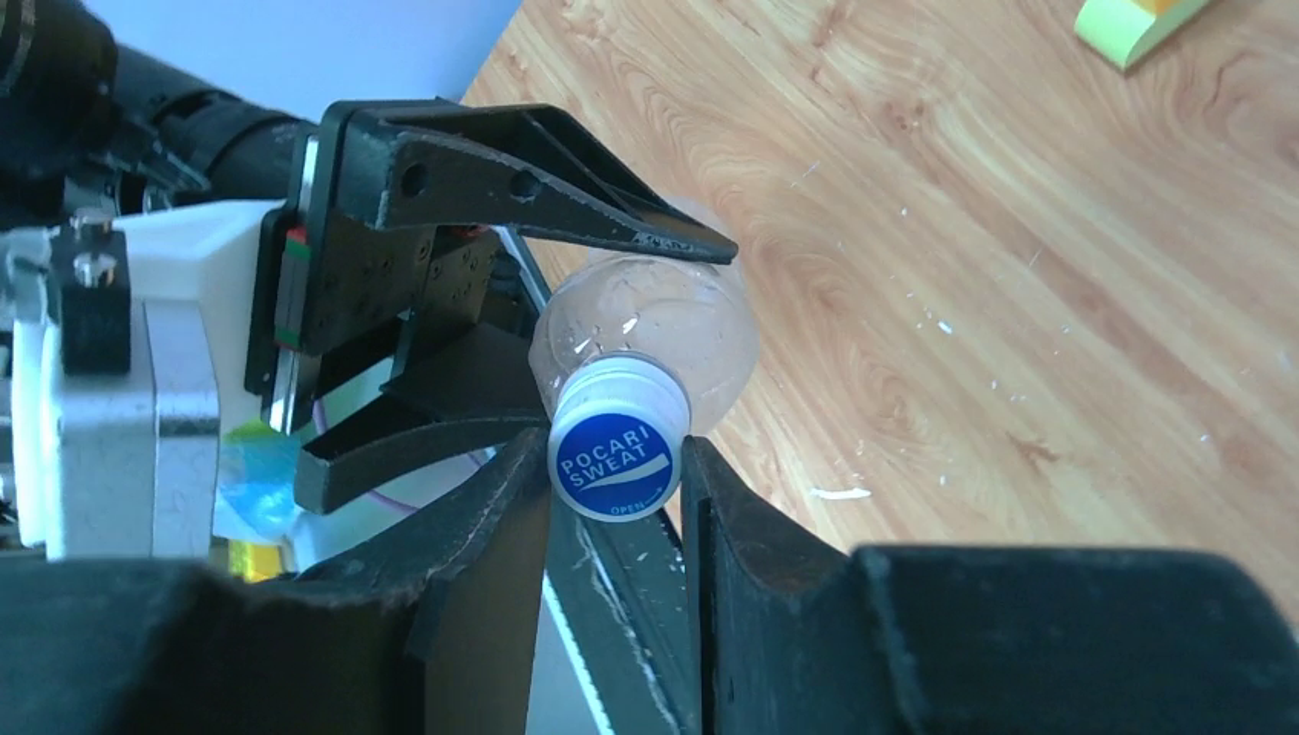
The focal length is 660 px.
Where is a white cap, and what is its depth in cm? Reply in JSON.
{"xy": [619, 427], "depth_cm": 13.5}
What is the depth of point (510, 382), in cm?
22.3
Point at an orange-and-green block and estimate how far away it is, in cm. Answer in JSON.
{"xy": [1111, 29], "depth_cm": 29.1}
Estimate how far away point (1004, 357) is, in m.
0.32
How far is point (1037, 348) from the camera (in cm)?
31.3
